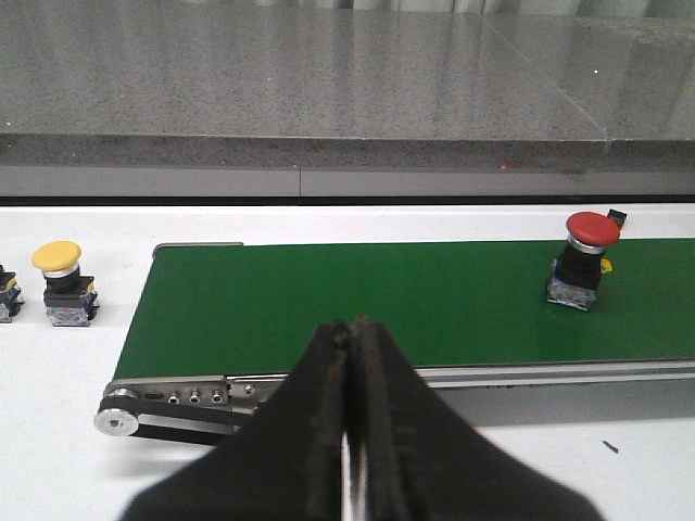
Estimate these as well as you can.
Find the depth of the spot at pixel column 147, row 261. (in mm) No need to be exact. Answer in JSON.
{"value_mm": 574}
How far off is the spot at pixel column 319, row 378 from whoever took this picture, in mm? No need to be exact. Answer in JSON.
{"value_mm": 86}
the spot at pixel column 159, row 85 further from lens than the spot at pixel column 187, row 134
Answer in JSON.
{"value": true}
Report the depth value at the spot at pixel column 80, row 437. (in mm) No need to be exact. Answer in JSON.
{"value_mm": 402}
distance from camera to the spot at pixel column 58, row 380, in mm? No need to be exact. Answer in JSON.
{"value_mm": 444}
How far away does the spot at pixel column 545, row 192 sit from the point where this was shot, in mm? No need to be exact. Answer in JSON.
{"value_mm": 701}
